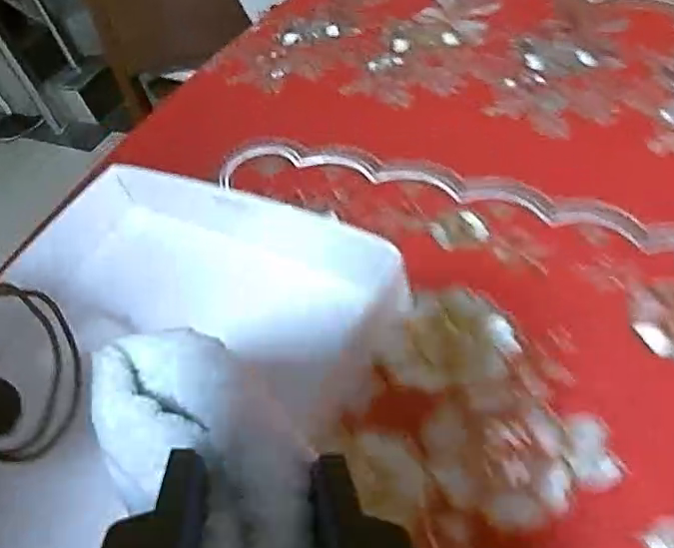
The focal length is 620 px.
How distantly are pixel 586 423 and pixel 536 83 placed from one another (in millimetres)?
234

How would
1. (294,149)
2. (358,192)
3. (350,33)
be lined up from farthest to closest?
(350,33)
(294,149)
(358,192)

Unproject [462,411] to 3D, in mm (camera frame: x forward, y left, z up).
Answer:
(239, -52, -55)

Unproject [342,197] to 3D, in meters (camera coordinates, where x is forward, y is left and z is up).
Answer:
(0.339, -0.004, 0.043)

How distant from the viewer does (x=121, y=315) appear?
0.32 meters

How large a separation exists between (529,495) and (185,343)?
146 mm

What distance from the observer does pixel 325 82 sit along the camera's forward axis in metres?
0.42

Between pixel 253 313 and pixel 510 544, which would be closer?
pixel 510 544

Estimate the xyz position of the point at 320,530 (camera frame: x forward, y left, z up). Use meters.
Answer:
(0.101, 0.002, -0.045)

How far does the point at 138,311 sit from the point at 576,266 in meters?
0.22

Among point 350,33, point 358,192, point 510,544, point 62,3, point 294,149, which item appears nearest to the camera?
point 510,544

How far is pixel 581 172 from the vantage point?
1.013 ft

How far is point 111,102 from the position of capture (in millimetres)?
2130

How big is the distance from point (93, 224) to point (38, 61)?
213.7 cm

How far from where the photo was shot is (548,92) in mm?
359

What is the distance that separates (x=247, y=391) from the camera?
0.13m

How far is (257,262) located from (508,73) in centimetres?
21.3

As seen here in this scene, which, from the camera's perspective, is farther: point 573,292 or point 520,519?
point 573,292

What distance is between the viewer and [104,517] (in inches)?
9.29

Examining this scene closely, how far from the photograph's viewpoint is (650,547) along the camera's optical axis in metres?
0.18

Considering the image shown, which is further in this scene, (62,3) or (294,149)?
(62,3)

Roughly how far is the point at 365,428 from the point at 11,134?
8.334ft

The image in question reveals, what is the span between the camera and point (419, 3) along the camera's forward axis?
0.48 m
